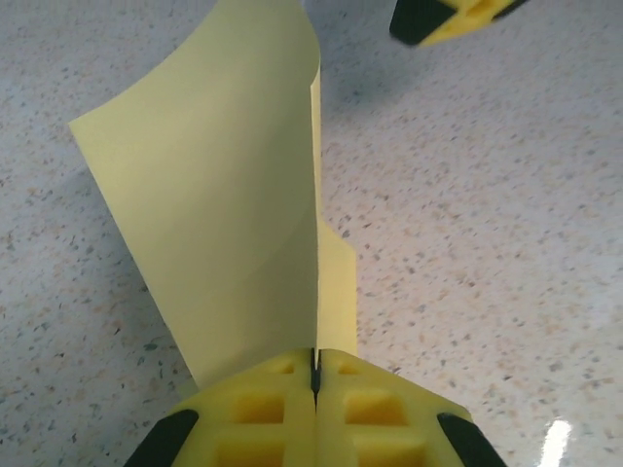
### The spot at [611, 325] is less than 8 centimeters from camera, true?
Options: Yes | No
No

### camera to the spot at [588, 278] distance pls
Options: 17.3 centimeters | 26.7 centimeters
17.3 centimeters

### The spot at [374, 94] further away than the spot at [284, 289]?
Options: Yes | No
Yes

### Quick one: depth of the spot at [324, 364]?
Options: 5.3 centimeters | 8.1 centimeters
8.1 centimeters

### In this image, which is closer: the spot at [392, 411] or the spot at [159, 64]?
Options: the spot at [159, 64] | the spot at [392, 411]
the spot at [392, 411]

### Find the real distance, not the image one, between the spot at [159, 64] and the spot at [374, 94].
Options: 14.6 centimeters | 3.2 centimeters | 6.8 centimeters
14.6 centimeters

